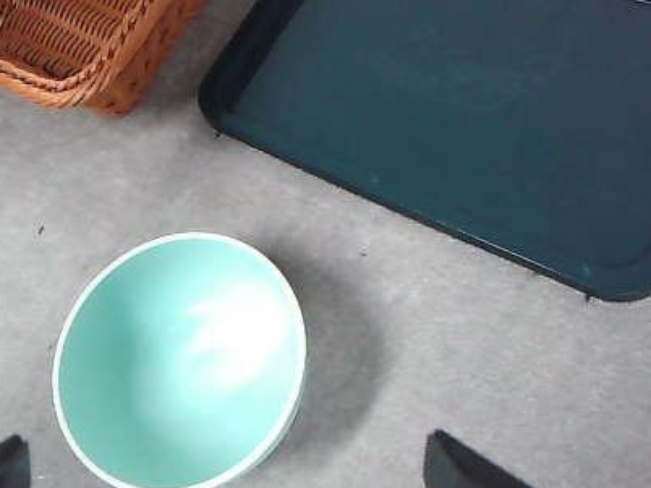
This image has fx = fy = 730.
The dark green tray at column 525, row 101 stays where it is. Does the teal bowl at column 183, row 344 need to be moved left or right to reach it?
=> right
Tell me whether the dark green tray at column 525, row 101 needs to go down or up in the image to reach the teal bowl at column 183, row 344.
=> down
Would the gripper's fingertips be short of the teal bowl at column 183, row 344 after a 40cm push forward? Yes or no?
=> No
